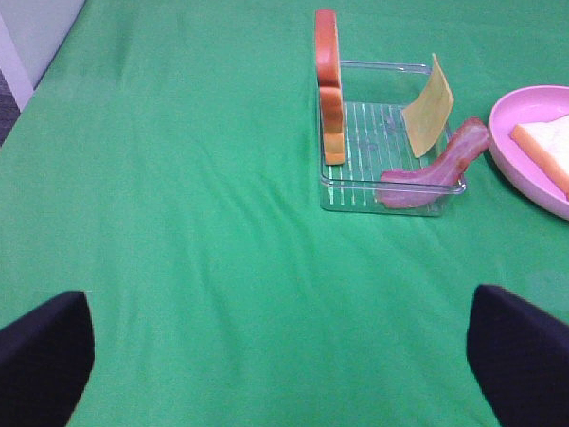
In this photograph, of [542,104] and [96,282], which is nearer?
[96,282]

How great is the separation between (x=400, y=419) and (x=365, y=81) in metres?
0.386

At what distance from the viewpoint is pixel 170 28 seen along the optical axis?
2.140ft

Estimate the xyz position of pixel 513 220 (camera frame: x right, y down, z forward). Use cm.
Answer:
(22.8, 0.6, 47.1)

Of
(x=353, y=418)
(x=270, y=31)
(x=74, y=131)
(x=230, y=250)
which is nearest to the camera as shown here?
(x=353, y=418)

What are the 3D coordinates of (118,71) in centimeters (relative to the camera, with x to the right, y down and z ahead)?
(-20.8, -17.9, 58.4)

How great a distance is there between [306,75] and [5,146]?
358 mm

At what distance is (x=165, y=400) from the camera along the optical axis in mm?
346

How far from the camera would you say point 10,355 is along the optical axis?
8.7 centimetres

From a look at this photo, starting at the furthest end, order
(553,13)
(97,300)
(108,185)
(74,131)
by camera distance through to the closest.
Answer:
(553,13) → (74,131) → (108,185) → (97,300)

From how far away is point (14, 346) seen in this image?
0.292 feet

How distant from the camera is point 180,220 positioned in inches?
17.60

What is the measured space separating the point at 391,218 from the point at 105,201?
0.281 meters

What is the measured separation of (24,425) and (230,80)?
0.537m

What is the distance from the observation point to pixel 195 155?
1.646ft

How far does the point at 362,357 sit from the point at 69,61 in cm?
50.4

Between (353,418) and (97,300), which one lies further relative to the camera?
(97,300)

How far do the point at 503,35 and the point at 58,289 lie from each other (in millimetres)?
673

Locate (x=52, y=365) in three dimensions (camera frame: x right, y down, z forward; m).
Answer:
(-0.049, 0.032, 0.101)

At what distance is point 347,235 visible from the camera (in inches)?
17.62

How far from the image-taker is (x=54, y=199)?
453mm

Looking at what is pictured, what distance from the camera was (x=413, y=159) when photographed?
51.5cm

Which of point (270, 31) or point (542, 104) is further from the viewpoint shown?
point (270, 31)
